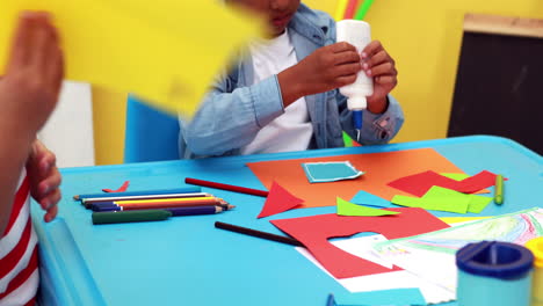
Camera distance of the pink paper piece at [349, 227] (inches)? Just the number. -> 42.4
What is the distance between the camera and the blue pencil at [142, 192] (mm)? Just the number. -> 1150
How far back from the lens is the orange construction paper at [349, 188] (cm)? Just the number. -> 122.2
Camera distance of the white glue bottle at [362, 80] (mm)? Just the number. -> 1258
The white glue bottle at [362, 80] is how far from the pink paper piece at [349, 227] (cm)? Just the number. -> 26.5
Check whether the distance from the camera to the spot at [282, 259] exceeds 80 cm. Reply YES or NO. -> YES
